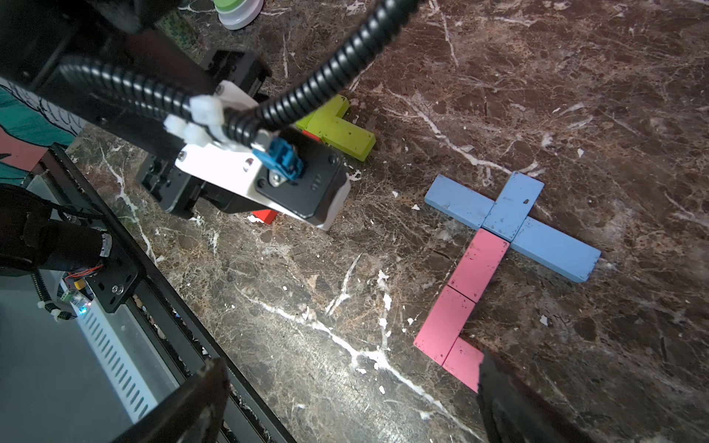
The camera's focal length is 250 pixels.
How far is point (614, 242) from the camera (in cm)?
22.0
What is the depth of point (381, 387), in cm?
24.0
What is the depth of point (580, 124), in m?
0.25
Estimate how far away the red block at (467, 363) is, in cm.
20.7
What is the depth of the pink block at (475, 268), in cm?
22.7
